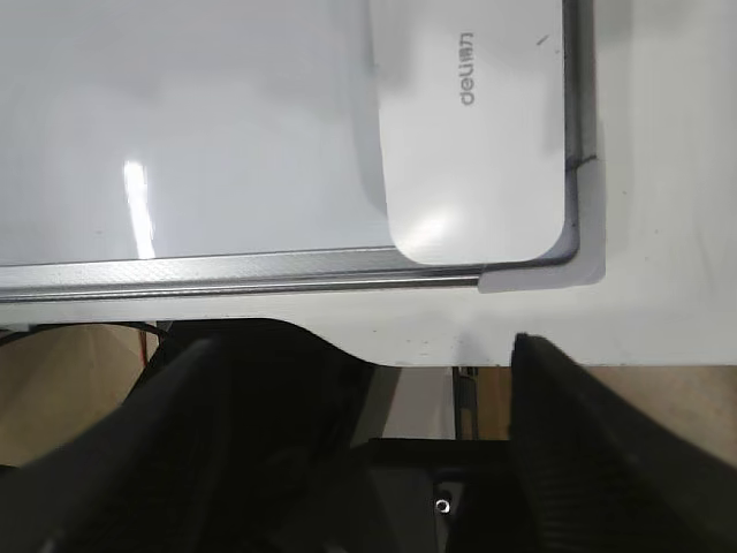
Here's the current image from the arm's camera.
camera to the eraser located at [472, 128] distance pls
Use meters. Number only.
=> 0.186
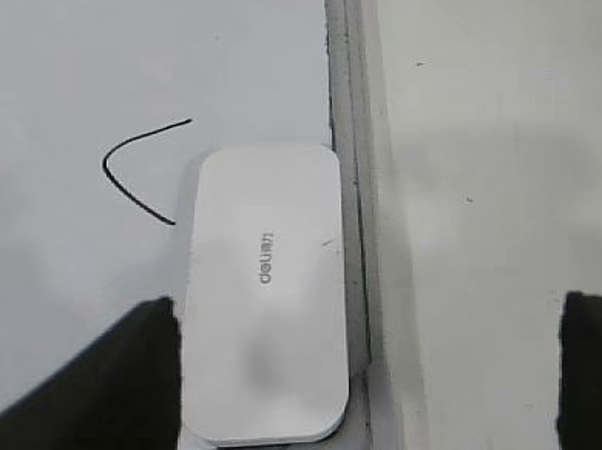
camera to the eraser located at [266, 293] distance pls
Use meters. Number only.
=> 0.297
